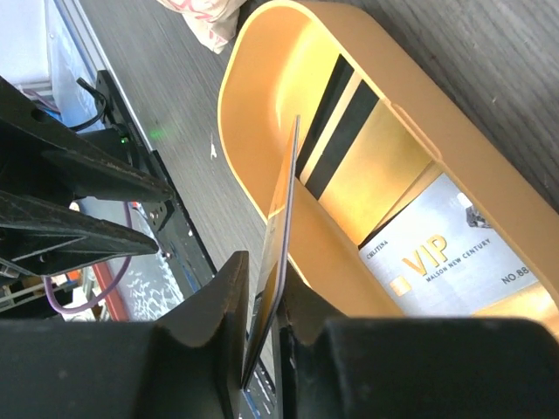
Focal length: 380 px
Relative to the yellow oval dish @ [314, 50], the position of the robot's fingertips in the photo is lower.
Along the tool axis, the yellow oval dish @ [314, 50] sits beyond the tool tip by 10.4cm.
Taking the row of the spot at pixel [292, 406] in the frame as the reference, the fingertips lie above it.
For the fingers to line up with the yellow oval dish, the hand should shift 2.8cm right.
